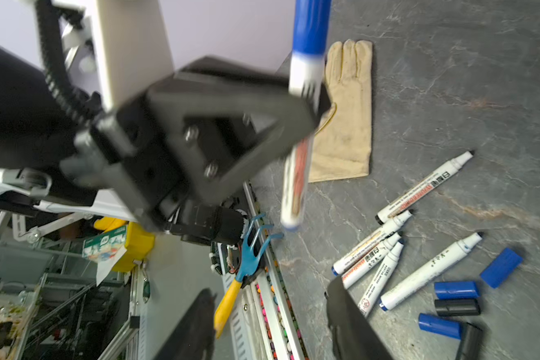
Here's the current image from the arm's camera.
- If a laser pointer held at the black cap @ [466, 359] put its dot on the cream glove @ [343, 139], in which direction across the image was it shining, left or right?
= left
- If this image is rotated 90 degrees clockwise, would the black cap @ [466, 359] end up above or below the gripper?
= below
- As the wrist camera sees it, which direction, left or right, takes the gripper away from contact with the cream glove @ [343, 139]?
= left
